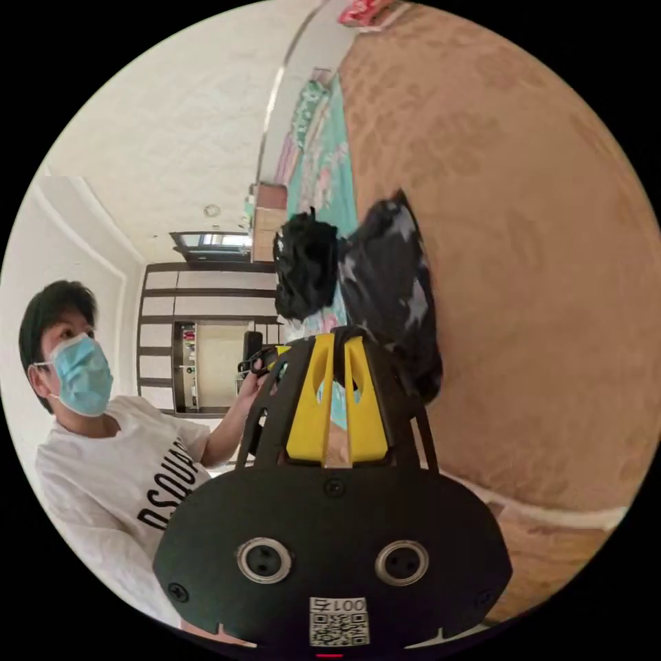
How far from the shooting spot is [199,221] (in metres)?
2.027

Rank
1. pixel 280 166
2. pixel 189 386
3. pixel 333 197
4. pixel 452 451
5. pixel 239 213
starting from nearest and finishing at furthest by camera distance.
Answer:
1. pixel 452 451
2. pixel 333 197
3. pixel 280 166
4. pixel 239 213
5. pixel 189 386

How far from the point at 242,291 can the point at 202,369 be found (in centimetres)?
174.7

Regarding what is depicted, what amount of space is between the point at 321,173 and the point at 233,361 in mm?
3657

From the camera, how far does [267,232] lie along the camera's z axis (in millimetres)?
2044

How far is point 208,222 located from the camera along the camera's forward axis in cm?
210.7

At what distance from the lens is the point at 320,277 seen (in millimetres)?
613

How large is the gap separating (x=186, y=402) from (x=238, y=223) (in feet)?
11.354

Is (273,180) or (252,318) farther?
(252,318)

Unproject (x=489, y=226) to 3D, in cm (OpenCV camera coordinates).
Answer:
(20.4, -14.4, 17.9)

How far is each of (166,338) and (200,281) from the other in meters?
1.282

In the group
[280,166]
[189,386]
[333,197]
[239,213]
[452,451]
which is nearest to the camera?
[452,451]

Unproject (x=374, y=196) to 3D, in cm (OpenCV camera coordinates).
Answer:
(10.4, -36.2, 41.7)

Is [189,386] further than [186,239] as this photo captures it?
Yes

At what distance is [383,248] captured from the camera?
13.14 inches

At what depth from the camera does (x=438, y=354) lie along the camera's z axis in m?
0.276

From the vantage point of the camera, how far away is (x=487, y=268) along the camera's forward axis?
0.633ft

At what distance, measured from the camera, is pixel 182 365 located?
10.280ft

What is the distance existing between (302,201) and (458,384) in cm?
134.4

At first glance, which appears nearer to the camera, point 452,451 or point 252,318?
point 452,451

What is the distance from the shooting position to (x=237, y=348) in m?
3.597

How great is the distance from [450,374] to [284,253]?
3.223ft

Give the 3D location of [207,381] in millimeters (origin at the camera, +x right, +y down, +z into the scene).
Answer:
(-2527, 881, 3323)
